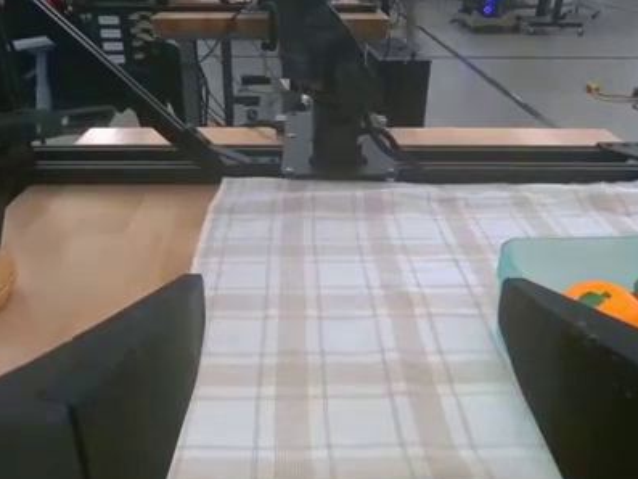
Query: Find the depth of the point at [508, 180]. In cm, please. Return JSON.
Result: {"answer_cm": 58.6}
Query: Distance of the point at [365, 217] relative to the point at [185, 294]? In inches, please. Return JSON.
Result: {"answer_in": 16.6}
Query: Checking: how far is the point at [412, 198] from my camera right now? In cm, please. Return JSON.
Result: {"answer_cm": 54.4}
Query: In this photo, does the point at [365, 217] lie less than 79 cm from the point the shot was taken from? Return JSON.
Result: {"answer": true}
